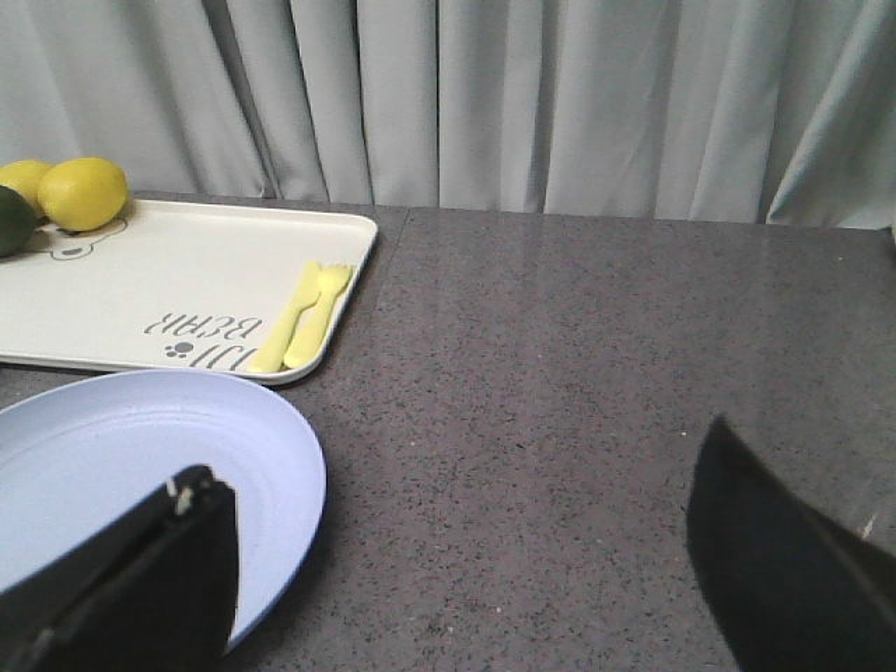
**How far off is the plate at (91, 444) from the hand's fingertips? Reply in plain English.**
Straight-line range from the fingertips to the plate at (91, 444): 0.379 meters.

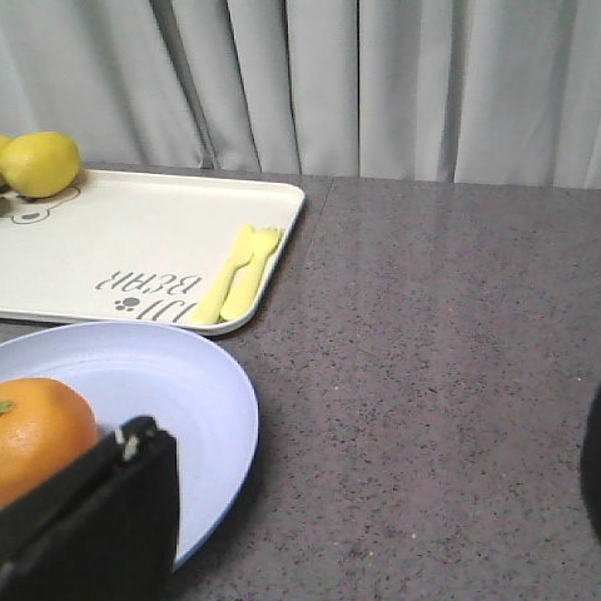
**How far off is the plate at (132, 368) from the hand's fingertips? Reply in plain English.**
Straight-line range from the fingertips to the plate at (132, 368): 0.360 meters.

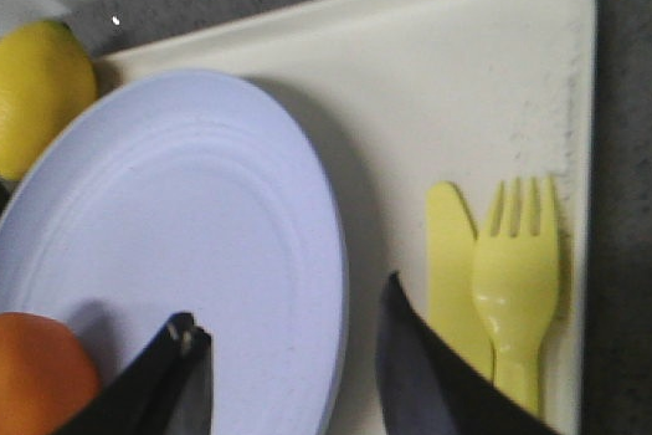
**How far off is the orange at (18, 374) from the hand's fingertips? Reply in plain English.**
Straight-line range from the fingertips to the orange at (18, 374): 0.164 meters.

